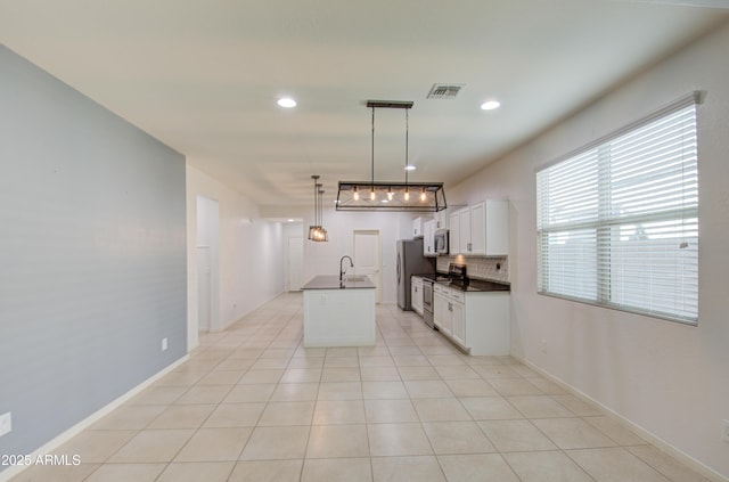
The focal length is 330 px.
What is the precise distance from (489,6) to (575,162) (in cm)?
210

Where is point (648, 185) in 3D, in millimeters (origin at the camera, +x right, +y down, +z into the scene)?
(2108, -414, 2428)

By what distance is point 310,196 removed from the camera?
759 cm

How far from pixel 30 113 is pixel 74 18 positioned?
89 cm

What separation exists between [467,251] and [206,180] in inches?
169

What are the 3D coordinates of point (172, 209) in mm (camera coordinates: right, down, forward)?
(-2369, -394, 4039)

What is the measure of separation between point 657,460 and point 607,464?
1.17ft

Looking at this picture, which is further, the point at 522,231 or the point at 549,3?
the point at 522,231

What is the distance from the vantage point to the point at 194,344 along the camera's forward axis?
481cm

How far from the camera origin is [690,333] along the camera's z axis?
6.85 feet

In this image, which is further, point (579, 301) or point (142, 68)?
point (579, 301)

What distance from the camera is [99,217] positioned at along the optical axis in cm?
283

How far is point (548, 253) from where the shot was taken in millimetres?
3652

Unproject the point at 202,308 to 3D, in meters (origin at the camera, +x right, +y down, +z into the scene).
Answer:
(-2.94, 1.22, 5.93)

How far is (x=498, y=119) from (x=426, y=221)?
4511mm

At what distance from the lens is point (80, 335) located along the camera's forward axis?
2.58 metres

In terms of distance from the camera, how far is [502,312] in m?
4.41

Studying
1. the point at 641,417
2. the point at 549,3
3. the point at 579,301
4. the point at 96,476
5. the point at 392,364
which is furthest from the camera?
the point at 392,364

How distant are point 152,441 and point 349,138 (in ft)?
10.7

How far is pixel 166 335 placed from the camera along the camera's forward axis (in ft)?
12.7

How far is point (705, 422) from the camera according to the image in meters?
2.01

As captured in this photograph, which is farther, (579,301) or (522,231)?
(522,231)

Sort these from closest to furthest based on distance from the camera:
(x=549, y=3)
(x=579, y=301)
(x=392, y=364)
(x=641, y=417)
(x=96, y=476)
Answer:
1. (x=549, y=3)
2. (x=96, y=476)
3. (x=641, y=417)
4. (x=579, y=301)
5. (x=392, y=364)
